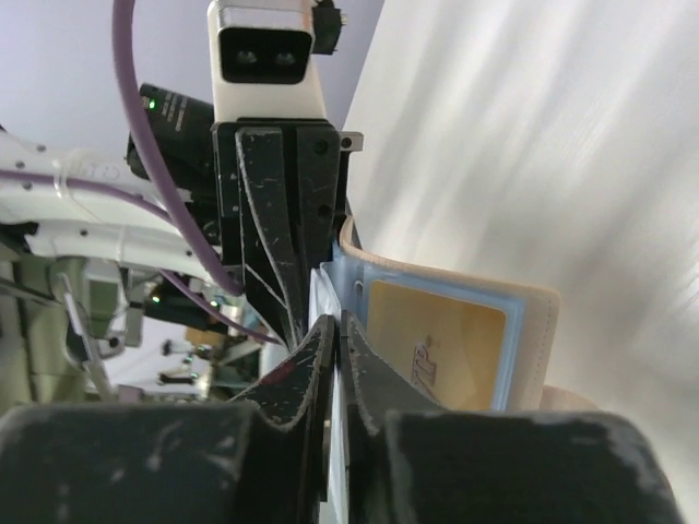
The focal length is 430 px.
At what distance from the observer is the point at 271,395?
0.258 feet

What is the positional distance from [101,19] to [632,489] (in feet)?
2.586

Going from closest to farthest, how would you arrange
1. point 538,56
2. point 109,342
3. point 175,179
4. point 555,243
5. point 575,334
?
point 575,334 → point 555,243 → point 538,56 → point 175,179 → point 109,342

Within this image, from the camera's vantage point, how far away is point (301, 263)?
20.9 centimetres

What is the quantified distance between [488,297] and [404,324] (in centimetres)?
3.8

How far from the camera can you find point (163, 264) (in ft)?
1.521

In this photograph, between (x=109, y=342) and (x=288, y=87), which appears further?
(x=109, y=342)

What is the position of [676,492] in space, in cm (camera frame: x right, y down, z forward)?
(11.8, 8.2, 15.3)

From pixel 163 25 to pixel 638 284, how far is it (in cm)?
70.4

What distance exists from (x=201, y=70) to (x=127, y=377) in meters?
3.331

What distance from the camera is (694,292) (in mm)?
158

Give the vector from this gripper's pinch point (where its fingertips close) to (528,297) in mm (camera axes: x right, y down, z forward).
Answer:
(65, -9, -3)

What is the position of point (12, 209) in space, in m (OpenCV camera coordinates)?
(-0.272, -0.046, 0.341)

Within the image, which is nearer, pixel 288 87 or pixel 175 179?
pixel 288 87

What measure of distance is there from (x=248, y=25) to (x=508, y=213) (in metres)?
0.181

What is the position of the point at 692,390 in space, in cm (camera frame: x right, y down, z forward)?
(12.4, 4.5, 15.2)

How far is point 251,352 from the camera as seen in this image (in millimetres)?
3197

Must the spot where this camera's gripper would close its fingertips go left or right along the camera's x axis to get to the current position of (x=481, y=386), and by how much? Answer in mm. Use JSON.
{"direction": "right", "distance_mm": 52}

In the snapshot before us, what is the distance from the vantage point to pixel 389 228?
44.8cm

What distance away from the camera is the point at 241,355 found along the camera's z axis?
3160mm

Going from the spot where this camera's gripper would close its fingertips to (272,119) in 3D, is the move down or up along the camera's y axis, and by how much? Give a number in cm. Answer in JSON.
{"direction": "up", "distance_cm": 9.5}

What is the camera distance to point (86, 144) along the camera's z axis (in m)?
0.717

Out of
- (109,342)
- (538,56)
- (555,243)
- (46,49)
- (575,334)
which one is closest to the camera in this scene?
(575,334)

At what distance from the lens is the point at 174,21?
24.75 inches

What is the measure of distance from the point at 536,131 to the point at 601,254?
0.308 ft

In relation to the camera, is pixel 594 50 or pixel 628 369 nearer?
pixel 628 369

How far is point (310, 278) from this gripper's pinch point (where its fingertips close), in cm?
5.9
